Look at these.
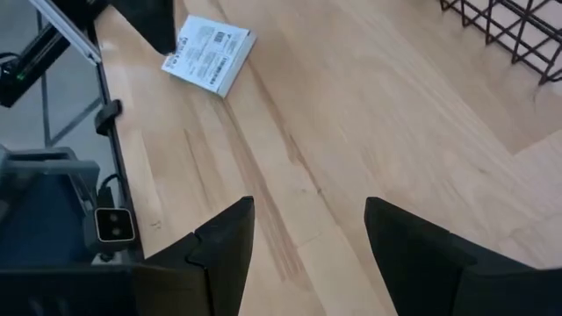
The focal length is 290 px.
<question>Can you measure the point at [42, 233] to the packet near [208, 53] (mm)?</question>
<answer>1070 mm</answer>
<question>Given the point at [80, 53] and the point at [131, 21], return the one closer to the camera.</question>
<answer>The point at [131, 21]</answer>
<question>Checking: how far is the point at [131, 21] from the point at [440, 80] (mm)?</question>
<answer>263 mm</answer>
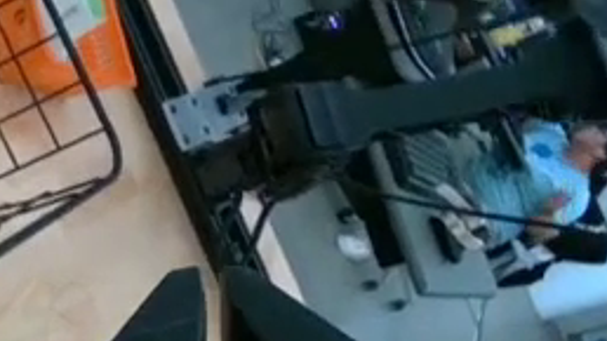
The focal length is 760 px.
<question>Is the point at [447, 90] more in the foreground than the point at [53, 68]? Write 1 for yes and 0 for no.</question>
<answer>0</answer>
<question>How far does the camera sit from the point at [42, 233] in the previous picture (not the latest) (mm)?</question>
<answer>1002 mm</answer>
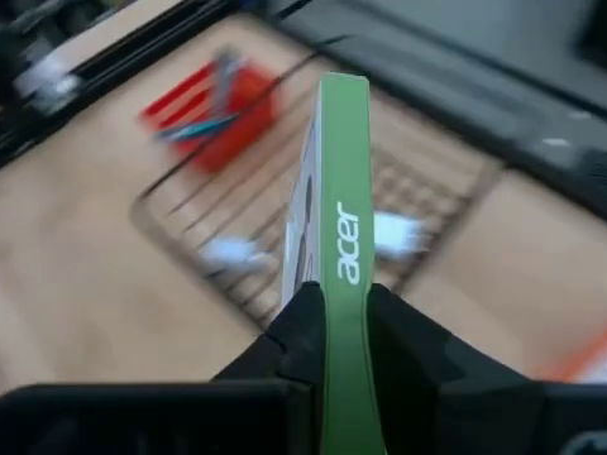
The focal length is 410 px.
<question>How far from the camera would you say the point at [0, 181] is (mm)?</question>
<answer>555 mm</answer>
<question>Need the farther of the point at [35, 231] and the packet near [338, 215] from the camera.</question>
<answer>The point at [35, 231]</answer>
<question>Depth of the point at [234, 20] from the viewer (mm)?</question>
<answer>678 mm</answer>
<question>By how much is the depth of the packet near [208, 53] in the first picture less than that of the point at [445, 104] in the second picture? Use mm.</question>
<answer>350 mm</answer>
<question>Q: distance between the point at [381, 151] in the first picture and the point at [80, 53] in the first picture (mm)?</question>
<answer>566 mm</answer>
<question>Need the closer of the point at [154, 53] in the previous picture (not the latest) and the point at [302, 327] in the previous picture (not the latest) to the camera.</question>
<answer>The point at [302, 327] in the previous picture (not the latest)</answer>
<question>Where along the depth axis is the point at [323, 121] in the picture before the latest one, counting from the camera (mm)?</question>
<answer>679 mm</answer>
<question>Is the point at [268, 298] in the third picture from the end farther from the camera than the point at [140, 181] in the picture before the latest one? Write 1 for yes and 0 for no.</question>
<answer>0</answer>
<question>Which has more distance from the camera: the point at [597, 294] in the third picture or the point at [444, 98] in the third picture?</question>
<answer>The point at [444, 98] in the third picture</answer>
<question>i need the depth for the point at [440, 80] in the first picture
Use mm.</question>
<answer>242 mm</answer>
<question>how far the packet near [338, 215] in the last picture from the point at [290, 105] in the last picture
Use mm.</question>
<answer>478 mm</answer>
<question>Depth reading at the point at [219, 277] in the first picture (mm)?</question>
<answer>66 mm</answer>
